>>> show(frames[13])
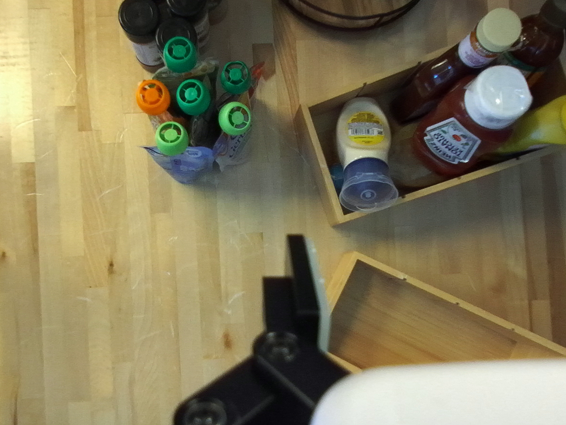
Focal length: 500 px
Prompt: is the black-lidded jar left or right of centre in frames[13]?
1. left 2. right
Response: 1

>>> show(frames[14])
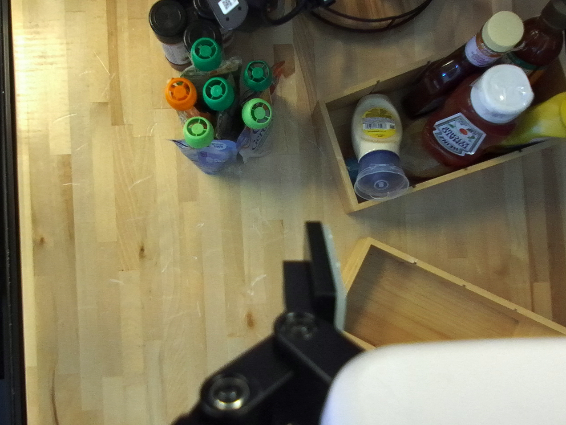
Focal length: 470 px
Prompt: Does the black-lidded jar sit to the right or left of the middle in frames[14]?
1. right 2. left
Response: 2

